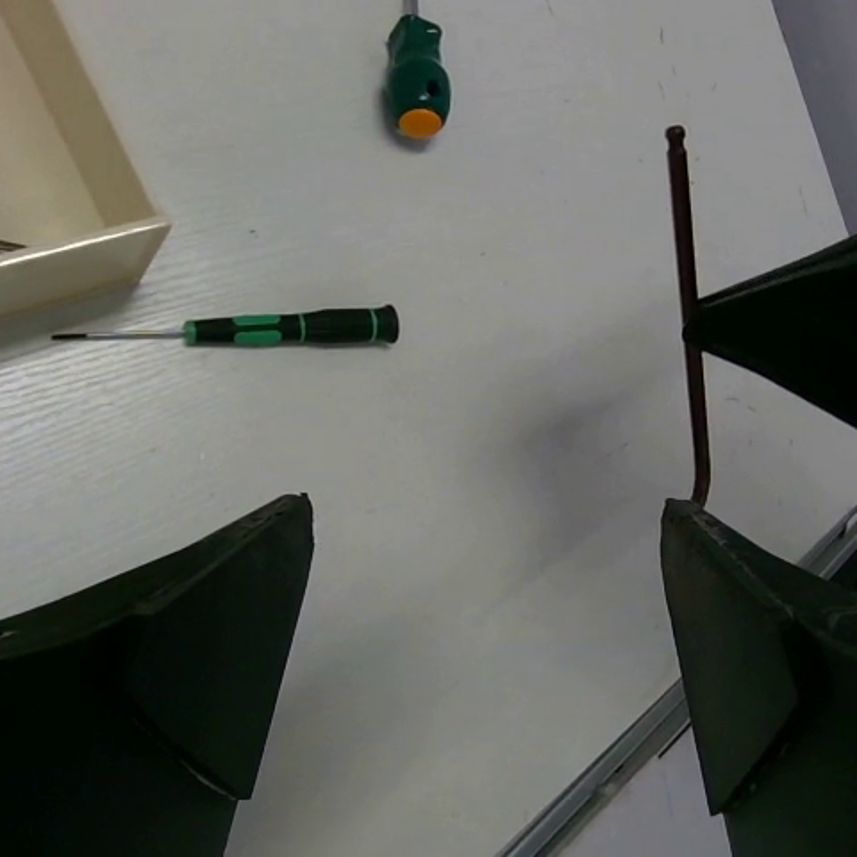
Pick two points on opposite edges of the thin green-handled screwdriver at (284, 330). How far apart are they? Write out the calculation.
Physical size ≈ 12.5 cm
Edge pixels: (115, 340), (398, 324)
Apparent size = √((398 − 115)² + (340 − 324)²) = 283 px
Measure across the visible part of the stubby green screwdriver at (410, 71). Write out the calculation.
Physical size ≈ 3.0 cm
Edge pixels: (386, 71), (445, 71)
Apparent size = 445 − 386 = 59 px
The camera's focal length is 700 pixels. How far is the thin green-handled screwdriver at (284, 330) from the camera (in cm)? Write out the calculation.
Distance = focal length × physical size ÷ apparent size = 700 × 12.5 ÷ 283 = 30.9 cm
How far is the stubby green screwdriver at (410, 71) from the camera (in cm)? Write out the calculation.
Distance = focal length × physical size ÷ apparent size = 700 × 3.0 ÷ 59 = 35.6 cm
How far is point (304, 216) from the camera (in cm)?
34.3
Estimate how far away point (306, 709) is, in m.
0.321
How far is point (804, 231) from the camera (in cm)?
59.3
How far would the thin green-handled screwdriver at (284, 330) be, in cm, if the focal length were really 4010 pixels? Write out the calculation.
Distance = focal length × physical size ÷ apparent size = 4010 × 12.5 ÷ 283 = 177.1 cm
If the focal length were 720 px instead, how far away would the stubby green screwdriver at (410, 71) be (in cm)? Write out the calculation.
Distance = focal length × physical size ÷ apparent size = 720 × 3.0 ÷ 59 = 36.6 cm
